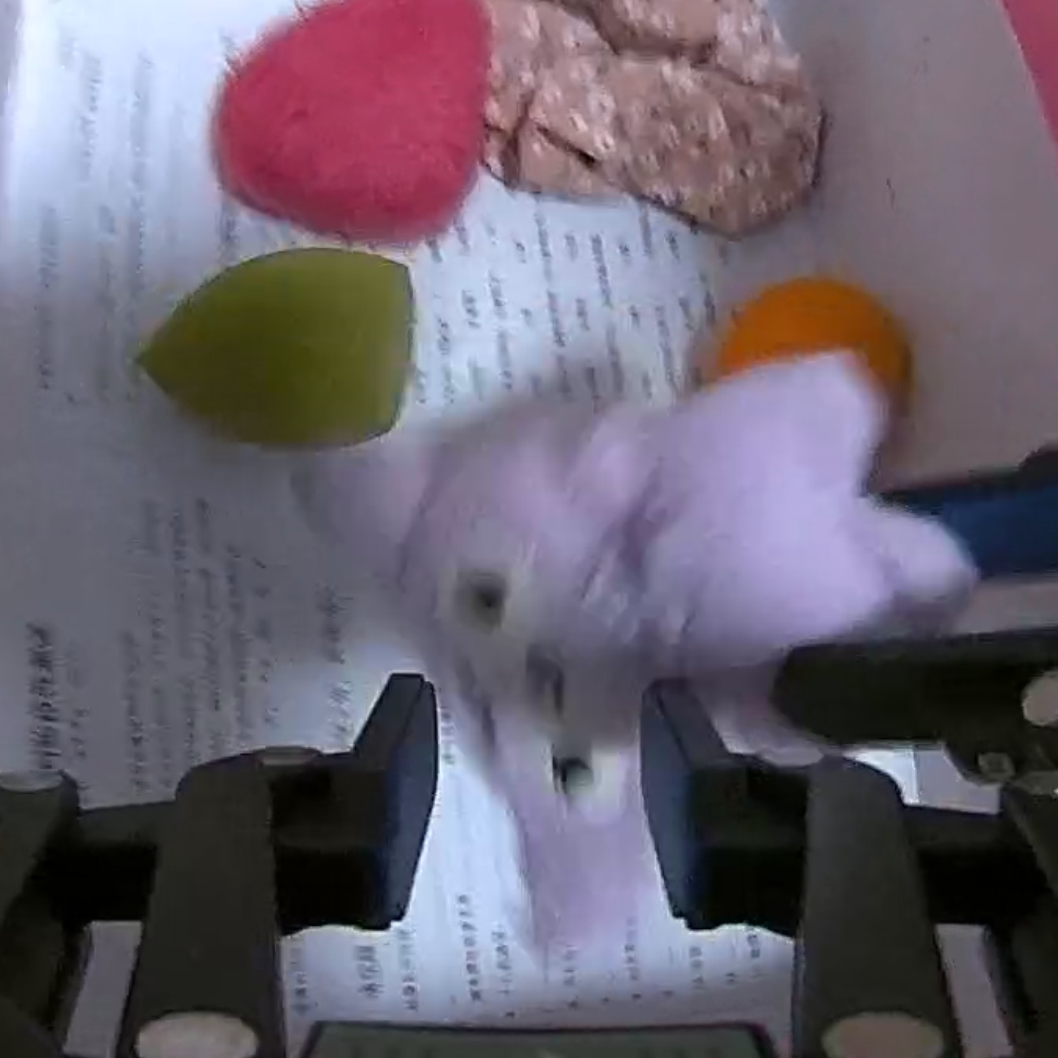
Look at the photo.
Prompt: To slip past the green sponge without contact, should the gripper travel along the right or left part of the frame? Return JSON.
Response: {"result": "right"}

Prompt: Gust hitting the red felt heart on its outward-facing side: would it move right or left in the photo? Return JSON.
Response: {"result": "right"}

Prompt: For a time-of-flight sensor at the lens, would the purple plush toy or the floral scrunchie return its echo earlier? Answer the floral scrunchie or the purple plush toy. Return JSON.
Response: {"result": "the purple plush toy"}

Prompt: Turn the image upside down: which of the green sponge or the red felt heart would now appear lower? Return JSON.
Response: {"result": "the red felt heart"}

Prompt: Scanning the photo bottom row first and moving up, which gets encountered earlier, the green sponge or the purple plush toy? Return JSON.
Response: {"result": "the purple plush toy"}

Prompt: If you index the photo as a matrix with rows counted from the top, does the floral scrunchie sit in an earlier row than the purple plush toy? Return JSON.
Response: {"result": "yes"}

